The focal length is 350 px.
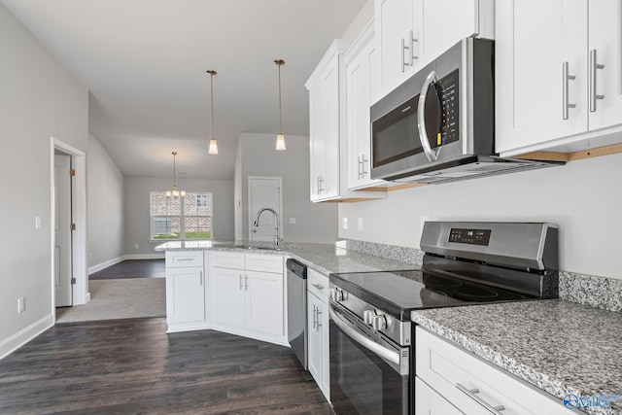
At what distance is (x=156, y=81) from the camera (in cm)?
462

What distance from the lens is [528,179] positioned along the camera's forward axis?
1386 millimetres

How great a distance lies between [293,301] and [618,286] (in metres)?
2.04

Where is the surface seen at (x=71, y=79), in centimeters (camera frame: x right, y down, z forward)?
(-305, -163, 442)

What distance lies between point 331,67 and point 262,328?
233cm

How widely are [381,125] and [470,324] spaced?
46.7 inches

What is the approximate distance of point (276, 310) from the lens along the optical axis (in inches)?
121

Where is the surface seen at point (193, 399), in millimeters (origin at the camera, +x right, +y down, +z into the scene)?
(-745, 1223, 2209)

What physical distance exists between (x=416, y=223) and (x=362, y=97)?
2.96 ft

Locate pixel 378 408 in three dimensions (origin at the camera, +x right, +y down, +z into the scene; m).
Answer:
(0.25, 0.73, 1.26)

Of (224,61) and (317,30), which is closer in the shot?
(317,30)

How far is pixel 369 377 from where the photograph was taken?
1.35 metres

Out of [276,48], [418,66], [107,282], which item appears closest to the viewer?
[418,66]

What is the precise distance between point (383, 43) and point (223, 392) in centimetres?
236

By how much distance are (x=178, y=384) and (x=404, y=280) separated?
1801 mm

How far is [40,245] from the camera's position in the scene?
3.58 m

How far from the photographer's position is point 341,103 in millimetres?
2625

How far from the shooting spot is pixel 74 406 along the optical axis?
213cm

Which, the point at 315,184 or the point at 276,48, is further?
the point at 276,48

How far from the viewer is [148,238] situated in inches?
399

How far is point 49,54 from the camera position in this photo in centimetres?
382

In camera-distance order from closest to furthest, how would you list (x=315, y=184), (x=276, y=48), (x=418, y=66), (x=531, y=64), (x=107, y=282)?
(x=531, y=64) < (x=418, y=66) < (x=315, y=184) < (x=276, y=48) < (x=107, y=282)

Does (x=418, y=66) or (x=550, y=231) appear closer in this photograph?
(x=550, y=231)
